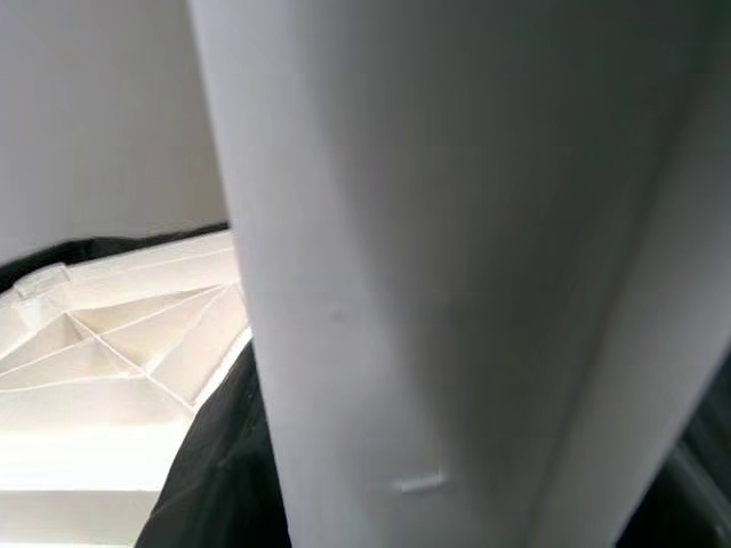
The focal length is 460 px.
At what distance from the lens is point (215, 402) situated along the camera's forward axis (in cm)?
7.1

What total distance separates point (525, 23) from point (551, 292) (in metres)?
0.08

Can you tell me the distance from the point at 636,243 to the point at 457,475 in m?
0.10

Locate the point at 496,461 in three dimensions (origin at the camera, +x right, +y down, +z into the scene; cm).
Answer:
(3.0, 4.4, 10.6)

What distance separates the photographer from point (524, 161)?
87 millimetres

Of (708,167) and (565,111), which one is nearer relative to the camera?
(565,111)

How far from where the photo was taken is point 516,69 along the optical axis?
8.8cm

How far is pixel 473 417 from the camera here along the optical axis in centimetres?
11.1

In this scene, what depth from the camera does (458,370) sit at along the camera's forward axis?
124 mm

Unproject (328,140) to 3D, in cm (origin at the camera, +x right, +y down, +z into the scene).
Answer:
(-1.0, -3.6, 12.8)

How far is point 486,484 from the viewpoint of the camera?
4.08 inches

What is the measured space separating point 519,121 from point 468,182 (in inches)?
0.61

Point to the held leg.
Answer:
(458,263)

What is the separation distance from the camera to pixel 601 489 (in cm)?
9.4

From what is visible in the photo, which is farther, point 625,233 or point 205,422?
point 625,233

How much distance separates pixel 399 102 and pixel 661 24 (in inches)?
3.87

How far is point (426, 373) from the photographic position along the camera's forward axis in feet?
0.41

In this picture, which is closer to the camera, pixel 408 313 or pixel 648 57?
pixel 648 57
